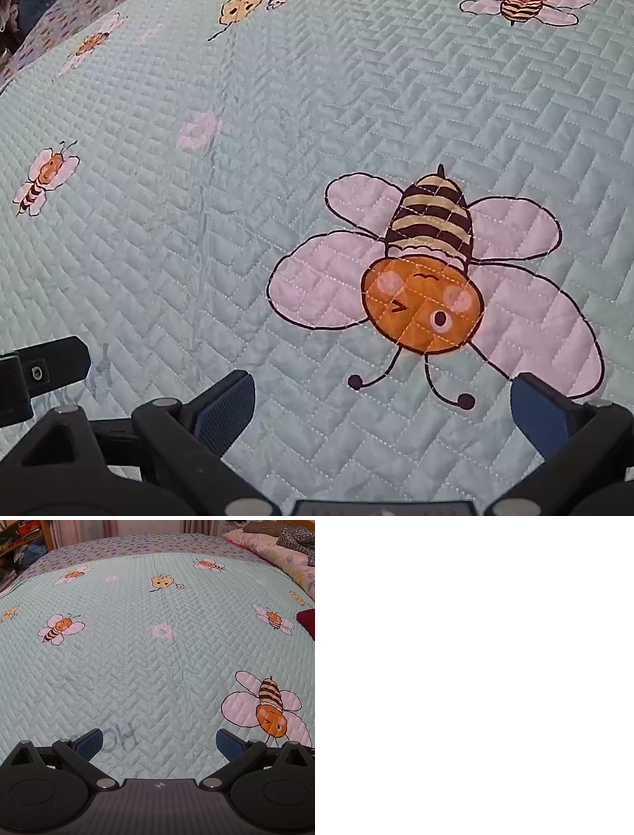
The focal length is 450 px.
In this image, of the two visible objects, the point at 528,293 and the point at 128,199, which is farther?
the point at 128,199

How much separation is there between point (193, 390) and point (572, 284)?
229 mm

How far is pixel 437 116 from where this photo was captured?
1.001 ft

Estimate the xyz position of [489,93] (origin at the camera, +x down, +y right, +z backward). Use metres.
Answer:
(-0.120, 0.121, -0.298)

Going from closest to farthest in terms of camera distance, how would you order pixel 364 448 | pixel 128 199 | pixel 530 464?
pixel 530 464, pixel 364 448, pixel 128 199

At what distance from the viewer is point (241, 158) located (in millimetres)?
358

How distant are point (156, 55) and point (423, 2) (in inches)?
14.27

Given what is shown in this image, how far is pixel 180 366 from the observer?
0.280 m

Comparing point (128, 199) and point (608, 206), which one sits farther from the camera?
point (128, 199)

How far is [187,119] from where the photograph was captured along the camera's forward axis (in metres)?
0.425

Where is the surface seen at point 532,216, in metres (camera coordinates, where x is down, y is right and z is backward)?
(-0.024, 0.122, -0.239)

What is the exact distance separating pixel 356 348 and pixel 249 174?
0.552ft

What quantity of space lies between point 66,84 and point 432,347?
753 millimetres

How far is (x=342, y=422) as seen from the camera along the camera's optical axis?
0.223 meters

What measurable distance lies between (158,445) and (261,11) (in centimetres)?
54.6

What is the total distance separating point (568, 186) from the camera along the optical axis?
238 mm

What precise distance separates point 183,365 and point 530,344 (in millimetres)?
207

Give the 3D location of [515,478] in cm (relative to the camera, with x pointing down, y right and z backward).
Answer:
(10.2, 8.8, -17.8)

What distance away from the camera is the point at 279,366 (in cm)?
25.4

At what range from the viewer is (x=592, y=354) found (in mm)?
193

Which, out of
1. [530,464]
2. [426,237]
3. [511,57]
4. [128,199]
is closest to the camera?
[530,464]

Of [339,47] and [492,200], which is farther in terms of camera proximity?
[339,47]

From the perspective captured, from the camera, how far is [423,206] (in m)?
0.270
